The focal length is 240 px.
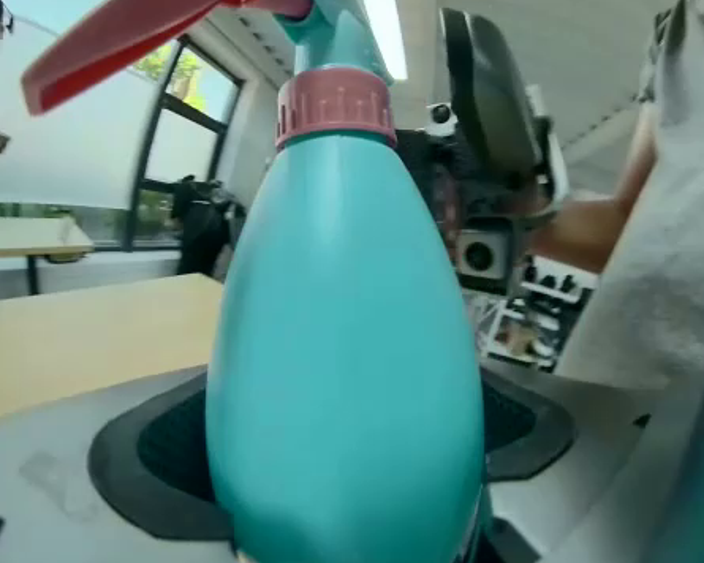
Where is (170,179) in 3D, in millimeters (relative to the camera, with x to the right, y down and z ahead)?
(-1942, -1039, 1996)

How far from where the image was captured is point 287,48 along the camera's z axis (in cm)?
186.4

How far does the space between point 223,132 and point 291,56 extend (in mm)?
1252

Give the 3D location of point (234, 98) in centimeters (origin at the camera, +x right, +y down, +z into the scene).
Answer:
(-146.5, -225.6, 225.9)

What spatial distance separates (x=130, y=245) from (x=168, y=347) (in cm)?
227.4

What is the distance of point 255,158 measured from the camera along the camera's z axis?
7.841 feet

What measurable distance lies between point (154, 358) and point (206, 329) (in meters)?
0.182

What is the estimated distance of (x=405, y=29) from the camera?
1.334 m

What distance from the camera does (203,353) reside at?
49.6 centimetres

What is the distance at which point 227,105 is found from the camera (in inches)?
88.49

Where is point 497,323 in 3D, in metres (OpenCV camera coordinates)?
(1.741, 0.537, 2.662)

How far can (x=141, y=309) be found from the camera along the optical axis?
539 millimetres

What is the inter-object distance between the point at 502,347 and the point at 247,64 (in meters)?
4.539

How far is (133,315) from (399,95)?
3.355m

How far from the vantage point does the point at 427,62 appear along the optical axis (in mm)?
1534

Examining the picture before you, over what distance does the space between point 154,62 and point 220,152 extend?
1.307m

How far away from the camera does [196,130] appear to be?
2.030m

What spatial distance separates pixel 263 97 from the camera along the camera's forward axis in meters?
2.376
